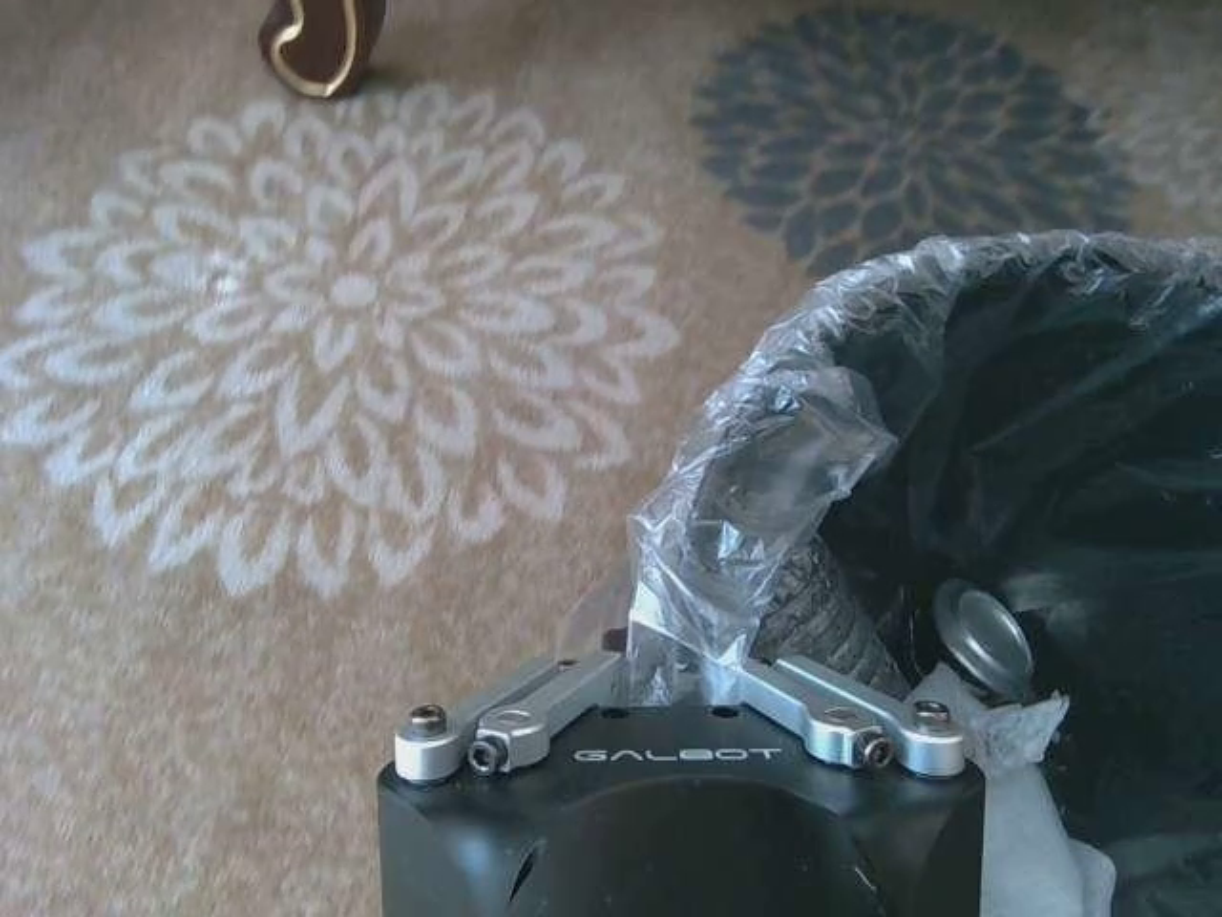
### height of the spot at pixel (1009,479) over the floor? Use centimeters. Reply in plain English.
Relative to the floor, the height of the spot at pixel (1009,479) is 22.7 cm.

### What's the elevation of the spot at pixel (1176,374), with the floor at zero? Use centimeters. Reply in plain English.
Measured up from the floor, the spot at pixel (1176,374) is at 26.6 cm.

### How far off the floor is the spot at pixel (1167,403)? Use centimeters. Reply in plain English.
Relative to the floor, the height of the spot at pixel (1167,403) is 25.8 cm.

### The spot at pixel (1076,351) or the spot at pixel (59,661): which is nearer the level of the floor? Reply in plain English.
Of the spot at pixel (1076,351) and the spot at pixel (59,661), the spot at pixel (59,661) is lower.

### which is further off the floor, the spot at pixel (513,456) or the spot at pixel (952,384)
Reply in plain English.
Of the spot at pixel (513,456) and the spot at pixel (952,384), the spot at pixel (952,384) is higher.

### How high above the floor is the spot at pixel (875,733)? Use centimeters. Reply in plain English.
The spot at pixel (875,733) is 31.0 cm above the floor.

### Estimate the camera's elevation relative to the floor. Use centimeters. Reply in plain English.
The lens's height over the floor is 42.9 cm.

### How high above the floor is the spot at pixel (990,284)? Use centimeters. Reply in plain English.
Relative to the floor, the height of the spot at pixel (990,284) is 28.6 cm.

